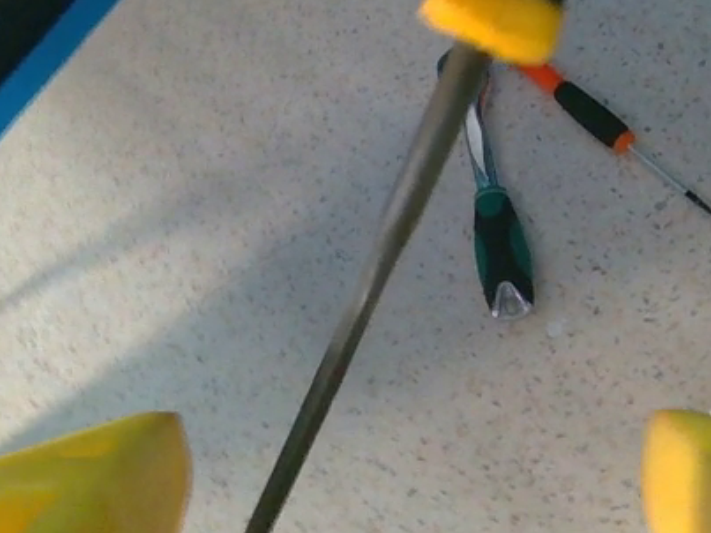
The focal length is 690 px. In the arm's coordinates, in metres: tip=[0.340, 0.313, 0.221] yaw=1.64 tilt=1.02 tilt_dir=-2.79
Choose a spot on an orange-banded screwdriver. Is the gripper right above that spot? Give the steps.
Orange-banded screwdriver: pixel (590, 113)
Where the gripper would land: (638, 519)
Offset right in the image ≈ 0.007 m (measured in the arm's xy plane; from this camera angle, the point appears left of the landing spot)
Offset up in the image ≈ 0.173 m
Image right, in the arm's axes = (cos(yaw), sin(yaw)) = (cos(1.64), sin(1.64)) = (-0.069, 0.998)
Image up, in the arm's axes = (-sin(yaw), cos(yaw)) = (-0.998, -0.069)
Move = offset right · image right + offset up · image up = 0.007 · (-0.069, 0.998) + 0.173 · (-0.998, -0.069) = (-0.173, -0.005) m
Target = tip + move = (0.340, 0.313) + (-0.173, -0.005) = (0.167, 0.308) m
Length of the move = √((-0.173)² + (-0.005)²) = 0.173 m
Lined up (within 0.02 m)? 0.173 ≥ 0.02, so no
